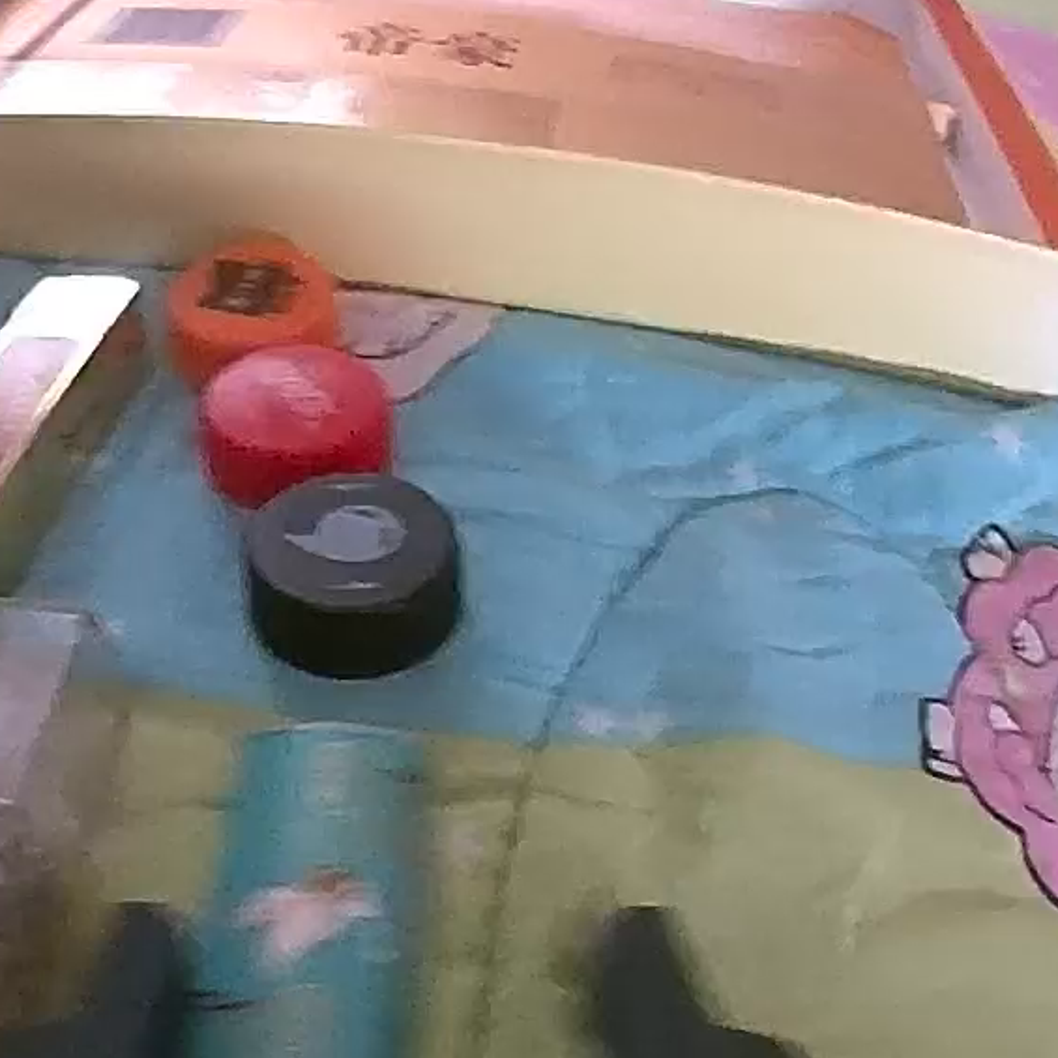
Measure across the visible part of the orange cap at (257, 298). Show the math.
Physical size: about 3.0 cm
Opposite edges: (167, 325), (332, 277)
Size in pixels = sqrt((332 - 167)^2 + (325 - 277)^2) = 172 px
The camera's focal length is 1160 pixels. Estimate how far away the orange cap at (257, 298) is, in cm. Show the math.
Depth = focal length * physical size / size in pixels = 1160 * 3.0 / 172 = 20.2 cm
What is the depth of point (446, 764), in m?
0.145
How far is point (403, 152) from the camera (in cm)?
19.2
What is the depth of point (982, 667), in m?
0.155
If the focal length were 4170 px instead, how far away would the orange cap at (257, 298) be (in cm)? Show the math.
Depth = focal length * physical size / size in pixels = 4170 * 3.0 / 172 = 72.7 cm
